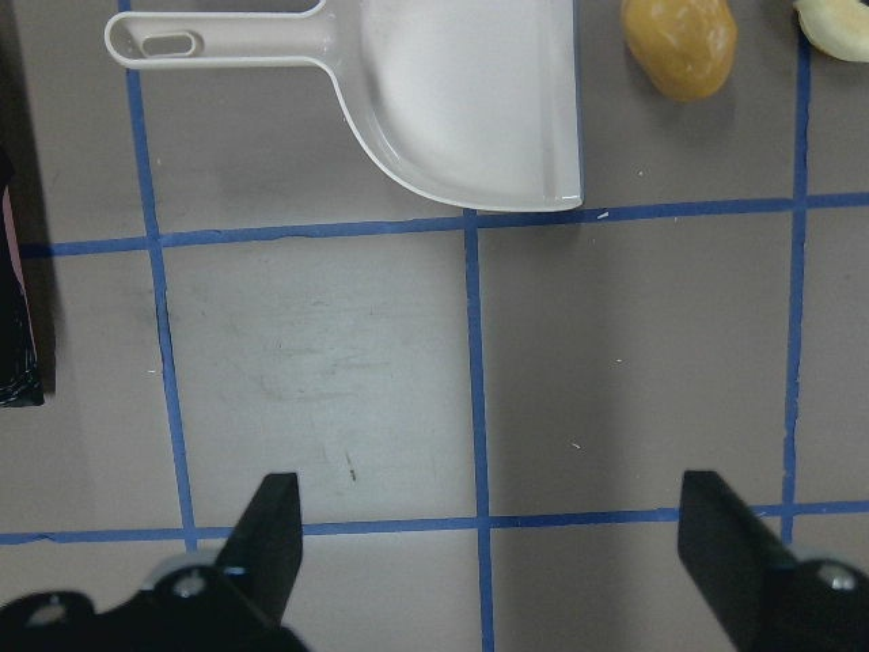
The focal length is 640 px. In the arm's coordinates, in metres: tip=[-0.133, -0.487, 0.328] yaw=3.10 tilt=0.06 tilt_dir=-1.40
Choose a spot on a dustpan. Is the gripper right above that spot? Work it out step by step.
Dustpan: at (462, 95)
Where the gripper would land: (476, 313)
Error right in the image ≈ -0.010 m
Error up in the image ≈ 0.158 m
Image right, in the arm's axes = (cos(yaw), sin(yaw)) = (cos(3.10), sin(3.10)) = (-0.999, 0.042)
Image up, in the arm's axes = (-sin(yaw), cos(yaw)) = (-0.042, -0.999)
Move = error right · image right + error up · image up = -0.010 · (-0.999, 0.042) + 0.158 · (-0.042, -0.999) = (0.003, -0.158) m
New position = tip + move = (-0.133, -0.487) + (0.003, -0.158) = (-0.130, -0.645) m
Distance to move = √(0.003² + (-0.158)²) = 0.158 m
Lined up (within 0.02 m)? 0.158 ≥ 0.02, so no
